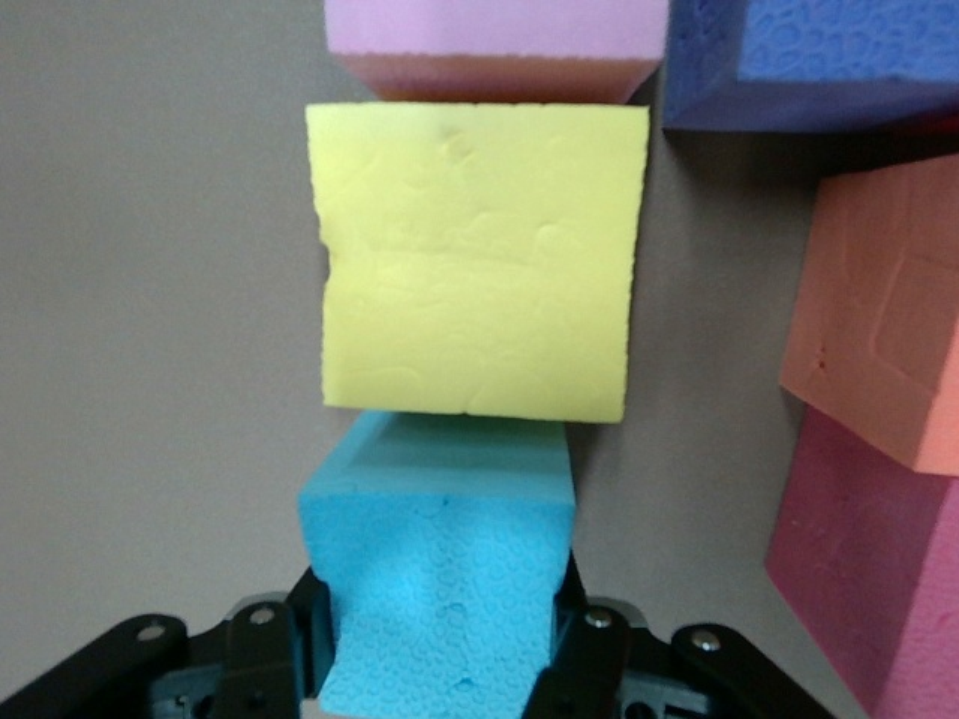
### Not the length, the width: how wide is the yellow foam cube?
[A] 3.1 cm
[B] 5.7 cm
B

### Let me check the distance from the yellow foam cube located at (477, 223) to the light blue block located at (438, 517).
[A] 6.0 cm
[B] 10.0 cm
A

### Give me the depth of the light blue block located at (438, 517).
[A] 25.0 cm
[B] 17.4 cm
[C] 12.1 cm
C

